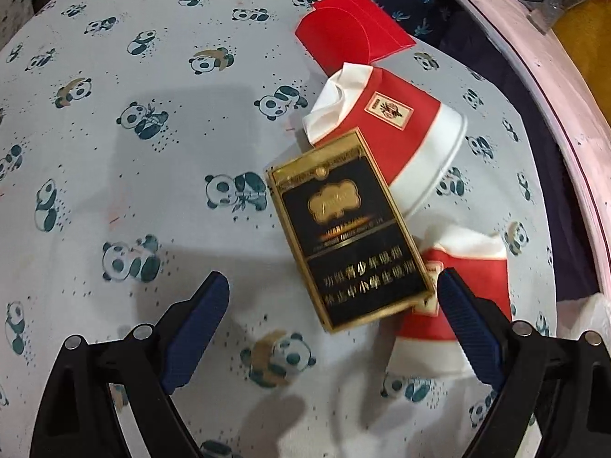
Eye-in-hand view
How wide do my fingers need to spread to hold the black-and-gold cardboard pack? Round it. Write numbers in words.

Six centimetres.

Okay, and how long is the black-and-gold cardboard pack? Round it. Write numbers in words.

Nine centimetres.

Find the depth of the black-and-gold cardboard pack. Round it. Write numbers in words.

Thirteen centimetres.

